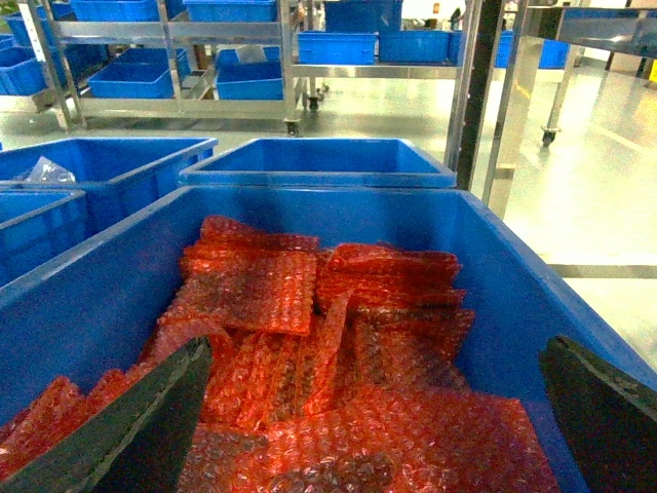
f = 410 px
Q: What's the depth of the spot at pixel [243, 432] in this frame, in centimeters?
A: 24.6
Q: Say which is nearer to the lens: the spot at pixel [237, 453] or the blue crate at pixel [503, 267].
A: spot at pixel [237, 453]
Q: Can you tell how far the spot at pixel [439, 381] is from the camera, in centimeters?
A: 33.9
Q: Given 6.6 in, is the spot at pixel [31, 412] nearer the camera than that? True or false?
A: False.
